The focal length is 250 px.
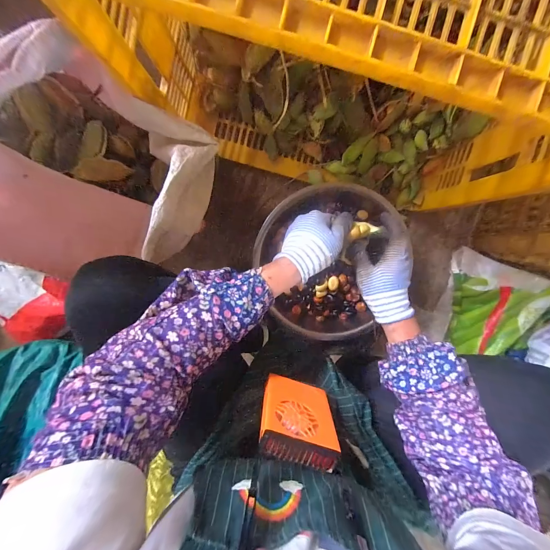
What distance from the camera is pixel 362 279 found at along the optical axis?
1.178ft

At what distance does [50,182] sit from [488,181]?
705 millimetres

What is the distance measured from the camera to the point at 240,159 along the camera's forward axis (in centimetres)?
60.8

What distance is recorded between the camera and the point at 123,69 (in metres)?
0.33

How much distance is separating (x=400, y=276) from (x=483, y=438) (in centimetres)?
21.5

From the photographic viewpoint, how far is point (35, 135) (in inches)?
18.07

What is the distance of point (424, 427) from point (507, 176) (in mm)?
398

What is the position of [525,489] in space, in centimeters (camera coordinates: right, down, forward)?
(26.5, 22.7, 26.4)

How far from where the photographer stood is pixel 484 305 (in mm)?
579

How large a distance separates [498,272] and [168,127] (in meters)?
0.74

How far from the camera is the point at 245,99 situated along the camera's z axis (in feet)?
1.88

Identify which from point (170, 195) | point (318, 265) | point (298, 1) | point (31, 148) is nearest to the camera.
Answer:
point (298, 1)

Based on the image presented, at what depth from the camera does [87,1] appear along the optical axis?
24.9 centimetres

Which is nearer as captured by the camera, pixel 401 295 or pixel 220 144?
pixel 401 295

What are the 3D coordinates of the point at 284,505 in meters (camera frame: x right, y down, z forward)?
(0.008, 0.203, 0.221)

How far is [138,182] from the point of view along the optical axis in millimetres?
531

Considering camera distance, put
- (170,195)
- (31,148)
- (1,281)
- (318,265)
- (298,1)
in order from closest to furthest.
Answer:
(298,1) → (318,265) → (170,195) → (31,148) → (1,281)

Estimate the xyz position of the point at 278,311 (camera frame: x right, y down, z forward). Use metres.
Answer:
(0.009, 0.088, 0.604)

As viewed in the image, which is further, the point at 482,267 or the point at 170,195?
the point at 482,267

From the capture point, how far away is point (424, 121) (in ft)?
1.70

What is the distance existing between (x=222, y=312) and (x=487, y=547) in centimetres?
31.1

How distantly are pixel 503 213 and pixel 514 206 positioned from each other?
2.4cm

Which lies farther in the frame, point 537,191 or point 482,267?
point 482,267
